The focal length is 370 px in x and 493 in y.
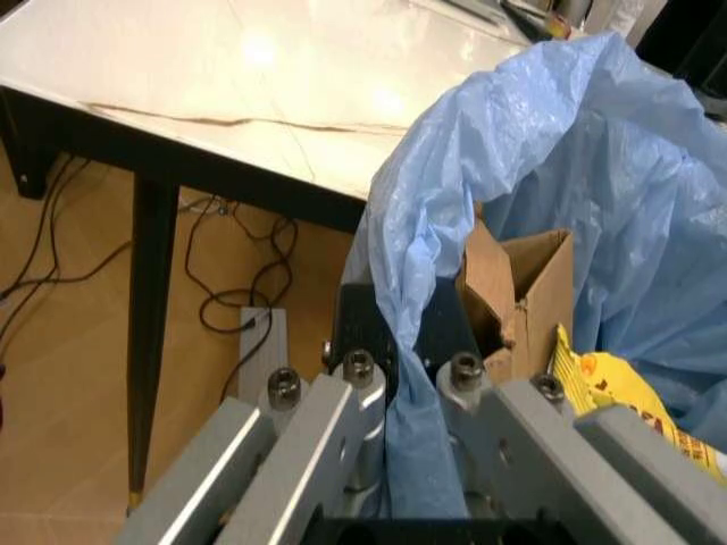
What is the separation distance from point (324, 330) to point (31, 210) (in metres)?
0.90

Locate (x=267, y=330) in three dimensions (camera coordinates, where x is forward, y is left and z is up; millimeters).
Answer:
(1065, 271, -118)

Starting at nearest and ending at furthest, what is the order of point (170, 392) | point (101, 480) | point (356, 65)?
point (356, 65)
point (101, 480)
point (170, 392)

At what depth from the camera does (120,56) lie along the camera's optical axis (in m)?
0.32

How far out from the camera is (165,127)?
0.971 ft

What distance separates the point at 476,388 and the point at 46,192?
143.5cm

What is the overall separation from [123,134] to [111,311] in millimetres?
866

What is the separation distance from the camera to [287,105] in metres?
0.36

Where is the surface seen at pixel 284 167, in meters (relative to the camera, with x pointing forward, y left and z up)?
(0.320, 0.067, 0.071)

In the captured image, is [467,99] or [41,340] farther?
[41,340]

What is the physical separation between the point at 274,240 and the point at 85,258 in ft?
1.81

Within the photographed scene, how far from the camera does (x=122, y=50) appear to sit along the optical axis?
12.57 inches

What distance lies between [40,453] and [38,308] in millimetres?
302

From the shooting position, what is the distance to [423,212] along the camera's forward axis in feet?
0.43

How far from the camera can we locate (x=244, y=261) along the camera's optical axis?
1.22 m

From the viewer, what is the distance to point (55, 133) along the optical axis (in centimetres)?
28.9

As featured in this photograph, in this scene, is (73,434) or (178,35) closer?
(178,35)

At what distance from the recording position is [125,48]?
32.1 centimetres

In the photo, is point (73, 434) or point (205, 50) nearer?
point (205, 50)

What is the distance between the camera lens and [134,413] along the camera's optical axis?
23.69 inches

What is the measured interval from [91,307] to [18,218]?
319 mm

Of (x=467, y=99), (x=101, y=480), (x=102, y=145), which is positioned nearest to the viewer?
(x=467, y=99)

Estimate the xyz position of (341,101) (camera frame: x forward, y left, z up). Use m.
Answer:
(0.390, 0.021, 0.139)
